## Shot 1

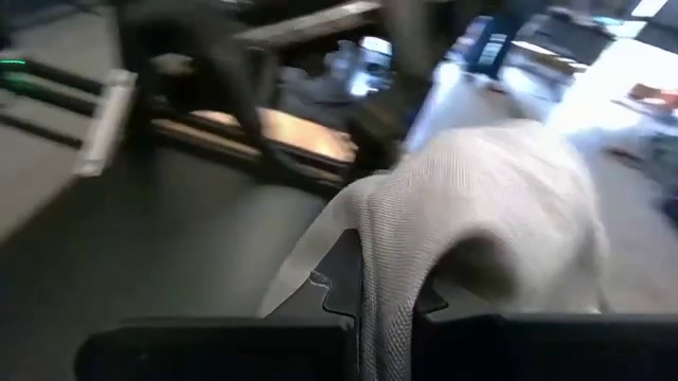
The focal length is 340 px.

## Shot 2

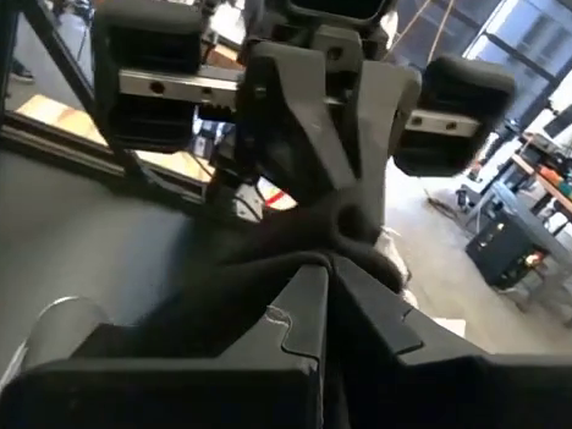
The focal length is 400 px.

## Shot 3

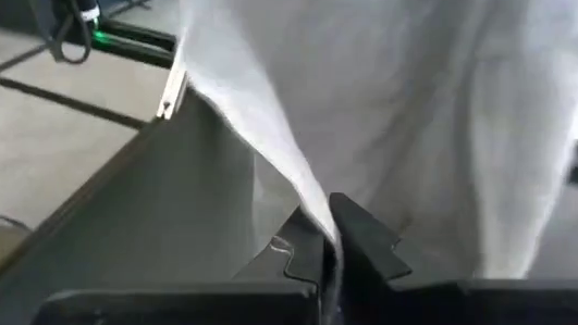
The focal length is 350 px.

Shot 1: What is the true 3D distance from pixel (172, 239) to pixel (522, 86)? 415.2 cm.
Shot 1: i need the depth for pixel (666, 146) 314.9 cm.
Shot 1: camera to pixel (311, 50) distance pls 21.6 cm.
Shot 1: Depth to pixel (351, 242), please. 9.3 cm.
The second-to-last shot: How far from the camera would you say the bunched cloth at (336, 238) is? 12.2 cm.
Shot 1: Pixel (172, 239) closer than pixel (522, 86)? Yes.
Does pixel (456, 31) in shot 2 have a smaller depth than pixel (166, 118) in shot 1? No.
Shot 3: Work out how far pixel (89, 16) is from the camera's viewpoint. 55.7 cm.
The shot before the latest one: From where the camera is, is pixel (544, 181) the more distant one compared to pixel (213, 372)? Yes.
